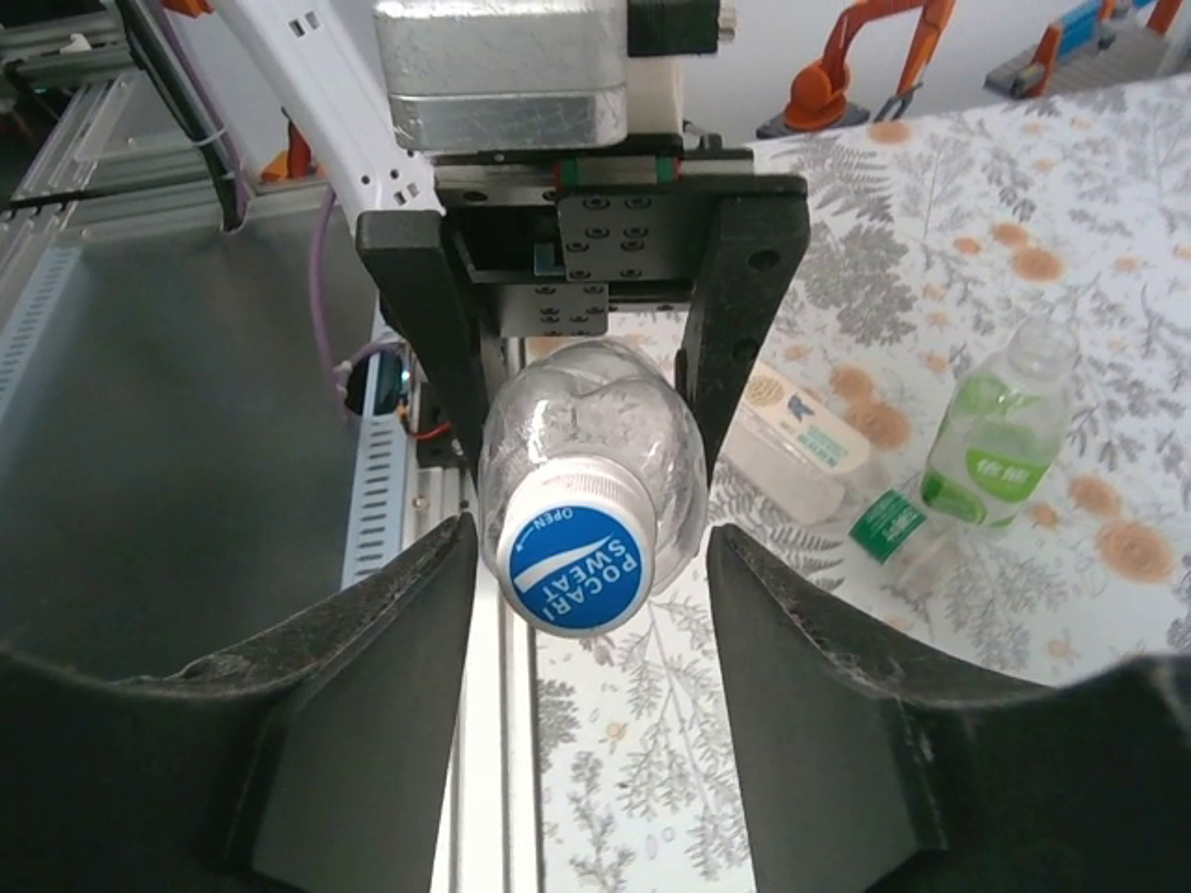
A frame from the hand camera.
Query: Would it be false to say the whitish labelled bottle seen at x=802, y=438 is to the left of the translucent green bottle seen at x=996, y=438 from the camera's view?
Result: No
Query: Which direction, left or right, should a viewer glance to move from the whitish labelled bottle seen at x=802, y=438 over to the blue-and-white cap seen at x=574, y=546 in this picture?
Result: Left
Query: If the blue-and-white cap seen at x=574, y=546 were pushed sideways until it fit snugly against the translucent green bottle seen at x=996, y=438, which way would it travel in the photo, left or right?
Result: Right
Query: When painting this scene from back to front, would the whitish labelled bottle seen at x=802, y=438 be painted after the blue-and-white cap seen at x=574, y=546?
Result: No
